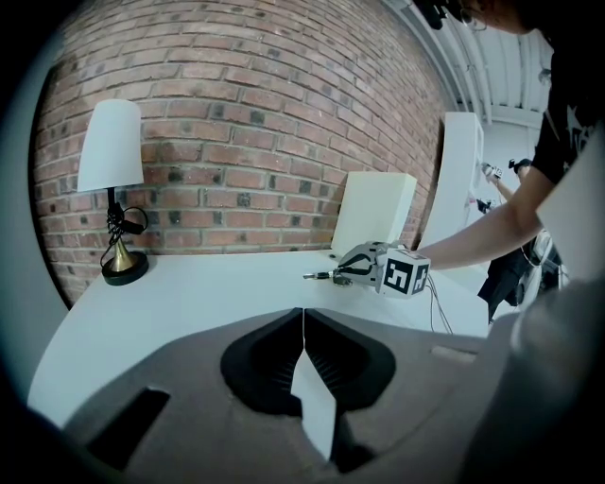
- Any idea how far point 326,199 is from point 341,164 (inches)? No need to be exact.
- 6 in.
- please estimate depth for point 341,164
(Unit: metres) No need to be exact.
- 0.48 m.
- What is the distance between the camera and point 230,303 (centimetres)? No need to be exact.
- 25 cm.
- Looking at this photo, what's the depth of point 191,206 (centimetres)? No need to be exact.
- 33 cm.
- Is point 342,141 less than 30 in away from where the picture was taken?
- Yes.
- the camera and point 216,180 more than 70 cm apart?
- No.
